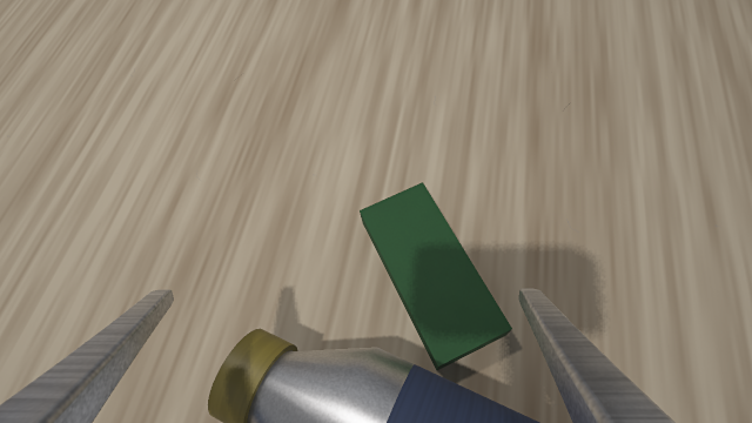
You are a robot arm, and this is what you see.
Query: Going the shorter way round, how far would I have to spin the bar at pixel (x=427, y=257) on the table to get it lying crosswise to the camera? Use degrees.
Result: 65°
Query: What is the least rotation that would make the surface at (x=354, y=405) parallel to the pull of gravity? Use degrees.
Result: 75°
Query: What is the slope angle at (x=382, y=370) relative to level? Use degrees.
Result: 47°
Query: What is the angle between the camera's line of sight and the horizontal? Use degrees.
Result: 62°
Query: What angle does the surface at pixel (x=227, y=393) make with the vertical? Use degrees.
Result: 67°
